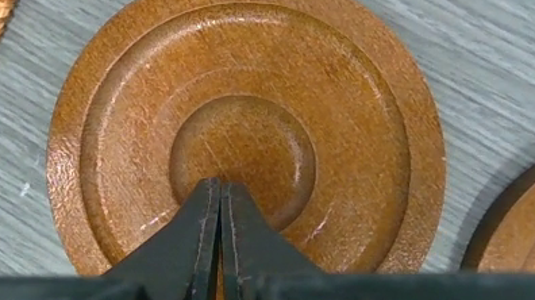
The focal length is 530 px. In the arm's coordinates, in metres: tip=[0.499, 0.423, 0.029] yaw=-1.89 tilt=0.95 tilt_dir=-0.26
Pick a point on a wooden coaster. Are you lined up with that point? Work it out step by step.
Wooden coaster: pixel (256, 76)
Where the gripper would land if it went straight down: (221, 191)
Gap right in the picture ~ 0.011 m
Gap up in the picture ~ 0.032 m
Picture right, in the arm's axes = (cos(yaw), sin(yaw)) = (cos(-1.89), sin(-1.89)) = (-0.314, -0.949)
Picture up, in the arm's axes = (-sin(yaw), cos(yaw)) = (0.949, -0.314)
Move = gap right * picture right + gap up * picture up = 0.011 * (-0.314, -0.949) + 0.032 * (0.949, -0.314) = (0.027, -0.020) m
Target = tip + move = (0.499, 0.423) + (0.027, -0.020) = (0.526, 0.403) m
Distance to move = sqrt(0.027**2 + (-0.020)**2) = 0.034 m
Lined up (within 0.02 m)? 0.034 >= 0.02, so no
